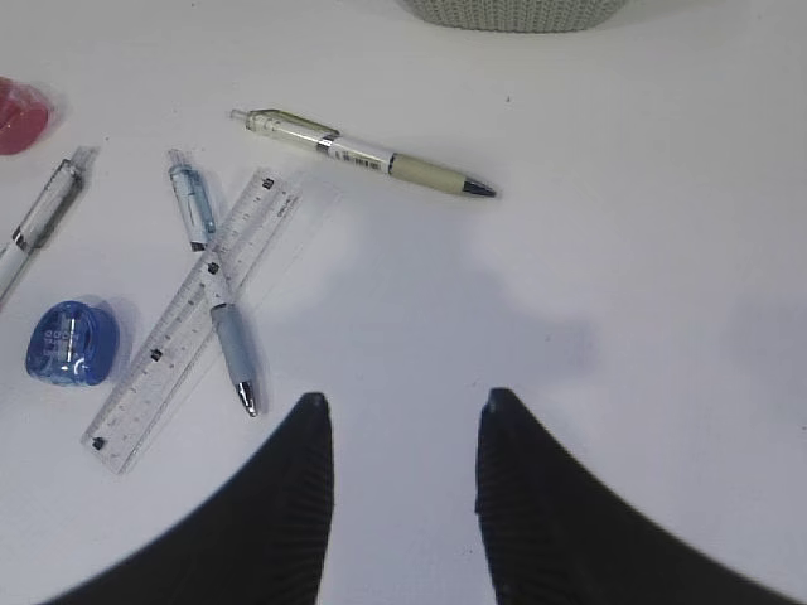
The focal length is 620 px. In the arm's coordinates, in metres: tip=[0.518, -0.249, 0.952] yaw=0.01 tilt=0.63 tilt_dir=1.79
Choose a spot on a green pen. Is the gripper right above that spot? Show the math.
Green pen: at (365, 155)
Spot straight below the gripper: (447, 400)
Gap right in the picture ~ -0.039 m
Gap up in the picture ~ 0.122 m
Picture right, in the arm's axes = (cos(yaw), sin(yaw)) = (cos(0.01), sin(0.01)) = (1.000, 0.010)
Picture up, in the arm's axes = (-sin(yaw), cos(yaw)) = (-0.010, 1.000)
Move = gap right * picture right + gap up * picture up = -0.039 * (1.000, 0.010) + 0.122 * (-0.010, 1.000) = (-0.040, 0.122) m
Goal = tip + move = (0.518, -0.249) + (-0.040, 0.122) = (0.478, -0.127) m
Length of the move = sqrt((-0.040)**2 + 0.122**2) = 0.128 m
Lined up (within 0.02 m)? 0.128 >= 0.02, so no
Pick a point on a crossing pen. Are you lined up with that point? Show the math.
Crossing pen: at (213, 296)
Spot straight below the gripper: (447, 400)
Gap right in the picture ~ -0.111 m
Gap up in the picture ~ 0.051 m
Picture right, in the arm's axes = (cos(yaw), sin(yaw)) = (cos(0.01), sin(0.01)) = (1.000, 0.010)
Picture up, in the arm's axes = (-sin(yaw), cos(yaw)) = (-0.010, 1.000)
Move = gap right * picture right + gap up * picture up = -0.111 * (1.000, 0.010) + 0.051 * (-0.010, 1.000) = (-0.112, 0.050) m
Goal = tip + move = (0.518, -0.249) + (-0.112, 0.050) = (0.406, -0.199) m
Length of the move = sqrt((-0.112)**2 + 0.050**2) = 0.123 m
Lined up (within 0.02 m)? 0.123 >= 0.02, so no
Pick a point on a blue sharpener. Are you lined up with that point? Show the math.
Blue sharpener: at (72, 342)
Spot straight below the gripper: (447, 400)
Gap right in the picture ~ -0.177 m
Gap up in the picture ~ 0.030 m
Picture right, in the arm's axes = (cos(yaw), sin(yaw)) = (cos(0.01), sin(0.01)) = (1.000, 0.010)
Picture up, in the arm's axes = (-sin(yaw), cos(yaw)) = (-0.010, 1.000)
Move = gap right * picture right + gap up * picture up = -0.177 * (1.000, 0.010) + 0.030 * (-0.010, 1.000) = (-0.177, 0.028) m
Goal = tip + move = (0.518, -0.249) + (-0.177, 0.028) = (0.341, -0.221) m
Length of the move = sqrt((-0.177)**2 + 0.028**2) = 0.179 m
Lined up (within 0.02 m)? 0.179 >= 0.02, so no
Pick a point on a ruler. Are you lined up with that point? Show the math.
Ruler: at (189, 320)
Spot straight below the gripper: (447, 400)
Gap right in the picture ~ -0.127 m
Gap up in the picture ~ 0.040 m
Picture right, in the arm's axes = (cos(yaw), sin(yaw)) = (cos(0.01), sin(0.01)) = (1.000, 0.010)
Picture up, in the arm's axes = (-sin(yaw), cos(yaw)) = (-0.010, 1.000)
Move = gap right * picture right + gap up * picture up = -0.127 * (1.000, 0.010) + 0.040 * (-0.010, 1.000) = (-0.127, 0.039) m
Goal = tip + move = (0.518, -0.249) + (-0.127, 0.039) = (0.391, -0.210) m
Length of the move = sqrt((-0.127)**2 + 0.039**2) = 0.133 m
Lined up (within 0.02 m)? 0.133 >= 0.02, so no
